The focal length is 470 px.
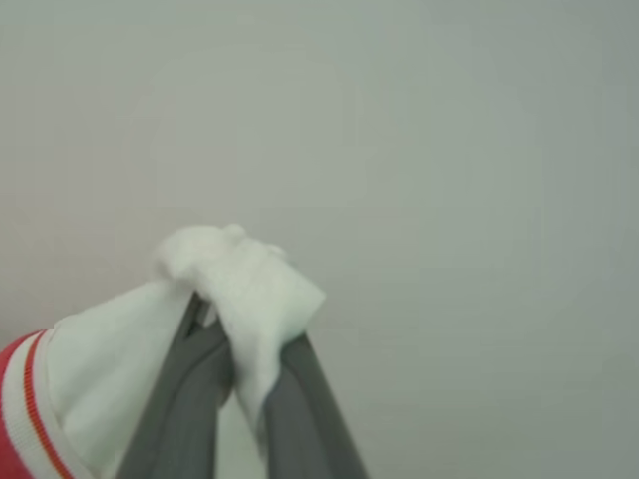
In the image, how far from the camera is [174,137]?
11.61 inches

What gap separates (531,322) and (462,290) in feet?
0.151

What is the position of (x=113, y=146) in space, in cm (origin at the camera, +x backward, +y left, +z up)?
(-29.4, 13.8, 6.3)

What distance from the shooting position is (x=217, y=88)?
0.941 ft

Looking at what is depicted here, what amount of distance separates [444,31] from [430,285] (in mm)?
155

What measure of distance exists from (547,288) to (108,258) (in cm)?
29.1

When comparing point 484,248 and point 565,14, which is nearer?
point 565,14

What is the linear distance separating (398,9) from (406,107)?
0.055 m

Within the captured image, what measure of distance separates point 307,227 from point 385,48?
117 millimetres

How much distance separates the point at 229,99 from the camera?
0.289 metres

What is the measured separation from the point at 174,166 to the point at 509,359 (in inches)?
9.89

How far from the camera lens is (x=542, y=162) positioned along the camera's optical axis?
309mm

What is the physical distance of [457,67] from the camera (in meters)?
0.285

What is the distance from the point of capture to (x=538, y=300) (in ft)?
1.049

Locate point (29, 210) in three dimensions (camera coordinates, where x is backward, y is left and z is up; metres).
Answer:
(-0.297, 0.204, 0.021)

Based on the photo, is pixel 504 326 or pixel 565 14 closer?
pixel 565 14

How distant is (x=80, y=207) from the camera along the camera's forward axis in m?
0.299

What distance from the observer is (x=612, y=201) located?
0.316m

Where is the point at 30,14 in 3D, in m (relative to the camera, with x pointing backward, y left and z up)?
(-0.269, 0.185, 0.146)

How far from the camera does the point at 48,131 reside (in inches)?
11.38
